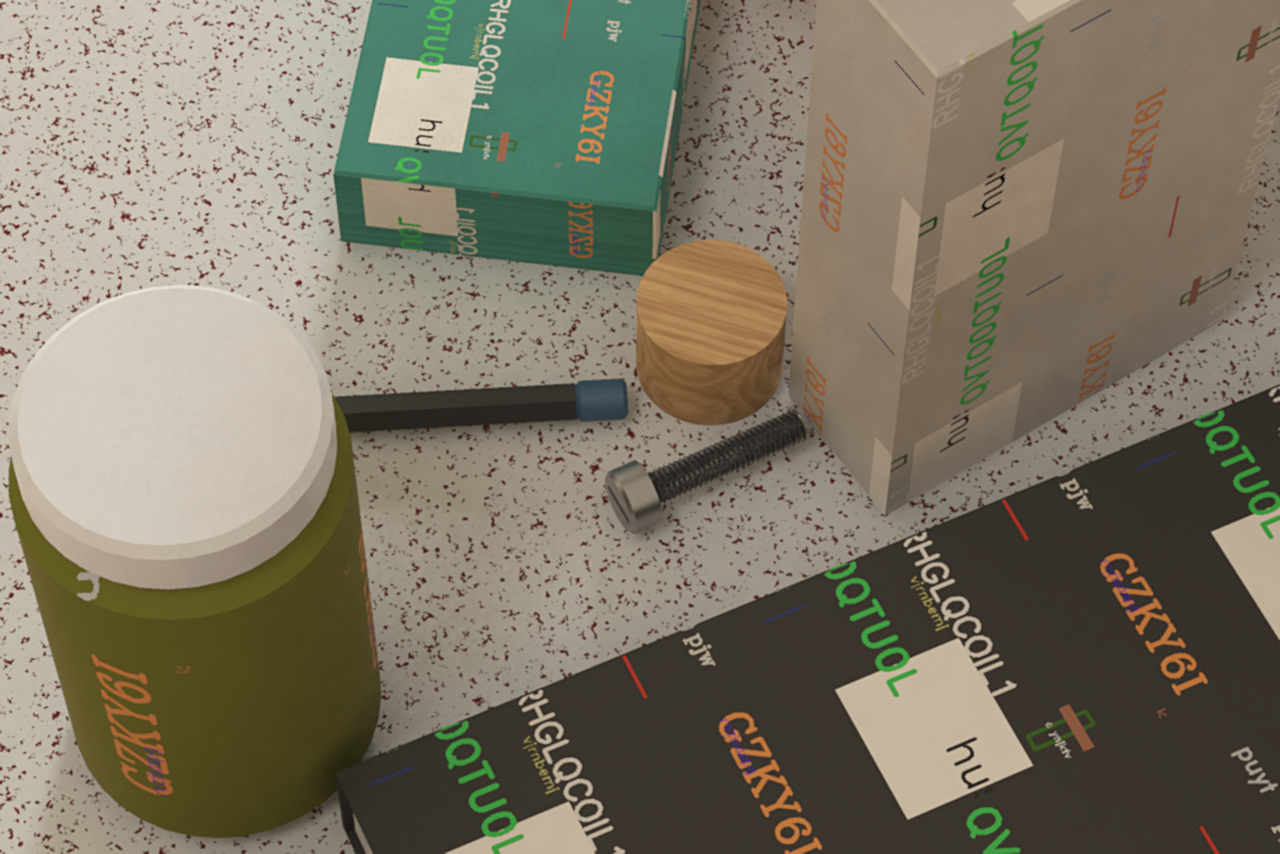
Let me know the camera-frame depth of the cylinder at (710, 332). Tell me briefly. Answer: Around 0.812 meters.
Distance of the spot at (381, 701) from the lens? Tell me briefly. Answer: 0.792 meters or so.
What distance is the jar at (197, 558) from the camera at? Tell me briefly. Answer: Maybe 0.674 meters.
